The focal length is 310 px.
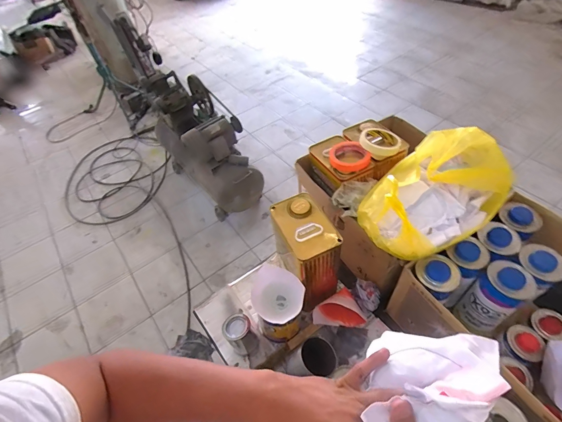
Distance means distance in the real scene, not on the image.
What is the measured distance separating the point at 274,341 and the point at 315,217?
0.312m

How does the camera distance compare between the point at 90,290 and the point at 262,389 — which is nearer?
the point at 262,389

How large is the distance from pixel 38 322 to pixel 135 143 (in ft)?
4.039

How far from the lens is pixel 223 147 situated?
4.944 ft

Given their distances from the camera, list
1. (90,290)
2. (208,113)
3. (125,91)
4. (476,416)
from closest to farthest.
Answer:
(476,416) → (90,290) → (208,113) → (125,91)

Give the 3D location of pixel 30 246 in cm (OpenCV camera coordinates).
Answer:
(-140.5, 20.0, 176.5)

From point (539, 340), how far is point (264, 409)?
63.5cm

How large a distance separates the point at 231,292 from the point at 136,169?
1640 millimetres

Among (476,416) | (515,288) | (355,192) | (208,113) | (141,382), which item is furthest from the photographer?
(208,113)

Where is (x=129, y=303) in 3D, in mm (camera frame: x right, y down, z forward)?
(-763, 466, 1585)

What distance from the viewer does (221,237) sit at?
1.800 metres

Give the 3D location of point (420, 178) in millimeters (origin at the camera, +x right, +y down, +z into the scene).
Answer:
(299, -69, 675)

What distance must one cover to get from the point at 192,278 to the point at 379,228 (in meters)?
1.207

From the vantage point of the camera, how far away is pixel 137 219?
6.228 ft

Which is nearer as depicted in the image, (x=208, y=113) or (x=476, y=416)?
(x=476, y=416)

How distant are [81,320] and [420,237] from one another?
5.524ft

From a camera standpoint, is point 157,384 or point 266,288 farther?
point 266,288

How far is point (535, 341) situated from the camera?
64.7 centimetres

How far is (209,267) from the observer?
5.660ft

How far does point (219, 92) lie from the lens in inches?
106.11

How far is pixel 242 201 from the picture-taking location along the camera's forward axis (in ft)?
5.466

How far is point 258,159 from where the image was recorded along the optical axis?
2190 millimetres

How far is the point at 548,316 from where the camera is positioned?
677 millimetres
